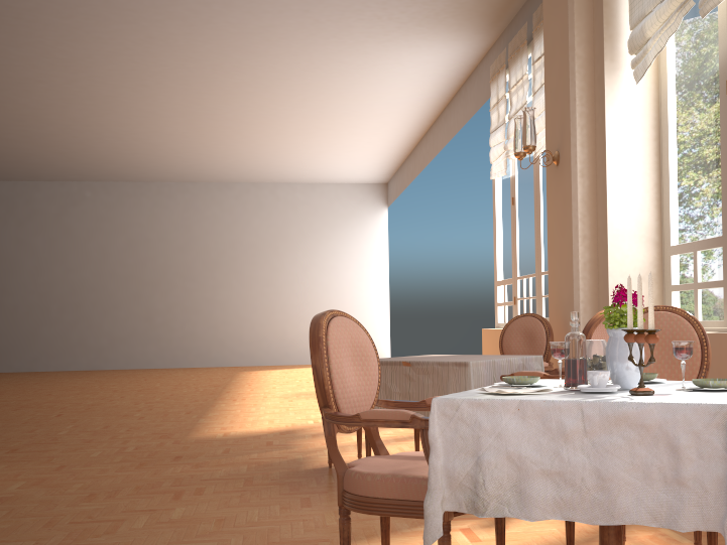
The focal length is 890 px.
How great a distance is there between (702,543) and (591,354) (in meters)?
1.29

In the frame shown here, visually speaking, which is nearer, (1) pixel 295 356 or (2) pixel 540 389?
(2) pixel 540 389

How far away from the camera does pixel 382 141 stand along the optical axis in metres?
15.5

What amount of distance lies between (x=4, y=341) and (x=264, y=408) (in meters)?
11.6

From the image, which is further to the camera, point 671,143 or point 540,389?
point 671,143

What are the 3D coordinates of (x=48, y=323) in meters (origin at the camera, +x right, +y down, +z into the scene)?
(-6.60, 1.10, 19.25)

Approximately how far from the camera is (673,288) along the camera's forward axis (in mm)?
5259

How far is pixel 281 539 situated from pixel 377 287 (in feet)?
53.5

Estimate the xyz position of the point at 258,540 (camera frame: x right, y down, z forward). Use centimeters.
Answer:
(-43, 110, 365)

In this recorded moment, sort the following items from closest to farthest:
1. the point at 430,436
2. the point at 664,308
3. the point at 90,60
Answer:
1. the point at 430,436
2. the point at 664,308
3. the point at 90,60

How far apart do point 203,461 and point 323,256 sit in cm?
1410

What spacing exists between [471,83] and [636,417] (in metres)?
9.61

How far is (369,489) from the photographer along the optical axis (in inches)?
104

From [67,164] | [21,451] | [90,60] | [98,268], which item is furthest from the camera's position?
[98,268]

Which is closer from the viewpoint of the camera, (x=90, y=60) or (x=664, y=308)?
(x=664, y=308)

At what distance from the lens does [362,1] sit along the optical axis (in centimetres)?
882

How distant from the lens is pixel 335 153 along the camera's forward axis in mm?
16554

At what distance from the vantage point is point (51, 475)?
5.45 metres

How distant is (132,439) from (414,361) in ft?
10.8

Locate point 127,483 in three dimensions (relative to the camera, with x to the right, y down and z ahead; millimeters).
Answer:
(-1338, 1200, 5124)

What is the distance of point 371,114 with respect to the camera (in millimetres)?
13491

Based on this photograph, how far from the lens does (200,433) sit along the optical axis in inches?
291

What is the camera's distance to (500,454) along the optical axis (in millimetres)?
2280
